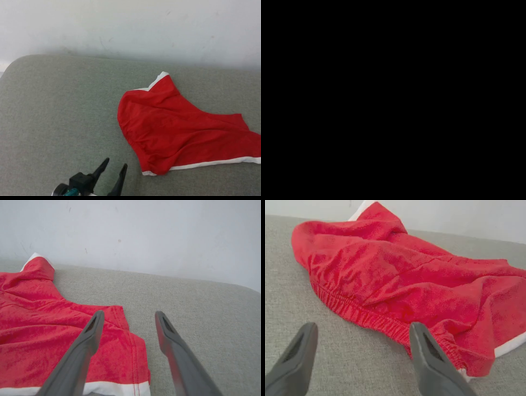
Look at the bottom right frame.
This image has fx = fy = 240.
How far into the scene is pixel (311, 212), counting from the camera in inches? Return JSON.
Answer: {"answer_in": 20.4}
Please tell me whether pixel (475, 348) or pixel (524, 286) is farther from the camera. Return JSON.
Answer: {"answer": "pixel (524, 286)"}
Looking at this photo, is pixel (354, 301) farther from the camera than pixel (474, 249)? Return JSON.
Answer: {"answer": false}
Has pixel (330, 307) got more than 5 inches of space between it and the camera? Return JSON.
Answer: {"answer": true}
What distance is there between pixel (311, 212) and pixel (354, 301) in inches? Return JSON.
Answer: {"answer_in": 16.1}
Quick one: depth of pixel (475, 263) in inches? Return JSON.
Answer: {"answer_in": 13.0}
